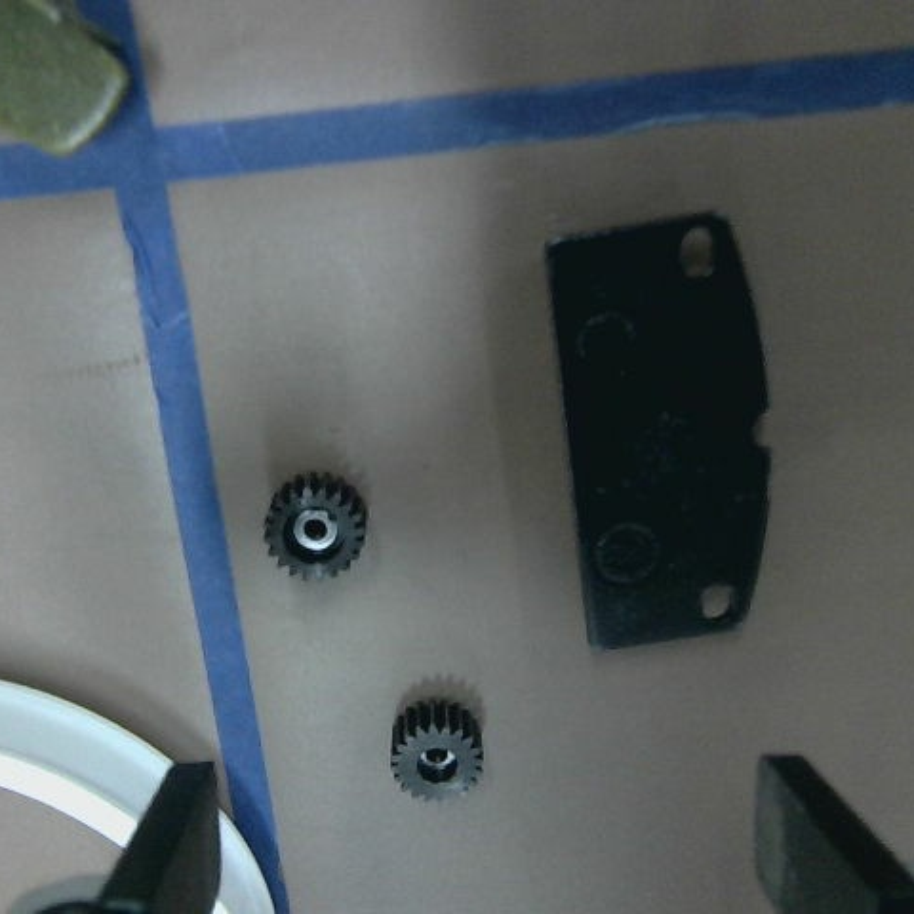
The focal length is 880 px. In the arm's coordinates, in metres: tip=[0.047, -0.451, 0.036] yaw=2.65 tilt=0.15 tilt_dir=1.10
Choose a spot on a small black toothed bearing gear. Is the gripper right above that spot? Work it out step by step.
Small black toothed bearing gear: at (317, 522)
Going straight down, the gripper lands at: (465, 651)
Error right in the picture ≈ -0.032 m
Error up in the picture ≈ 0.036 m
Picture right, in the arm's axes = (cos(yaw), sin(yaw)) = (cos(2.65), sin(2.65)) = (-0.882, 0.472)
Picture up, in the arm's axes = (-sin(yaw), cos(yaw)) = (-0.472, -0.882)
Move = error right · picture right + error up · picture up = -0.032 · (-0.882, 0.472) + 0.036 · (-0.472, -0.882) = (0.011, -0.047) m
New position = tip + move = (0.047, -0.451) + (0.011, -0.047) = (0.058, -0.498) m
Distance to move = √(0.011² + (-0.047)²) = 0.048 m
Lined up (within 0.02 m)? 0.048 ≥ 0.02, so no
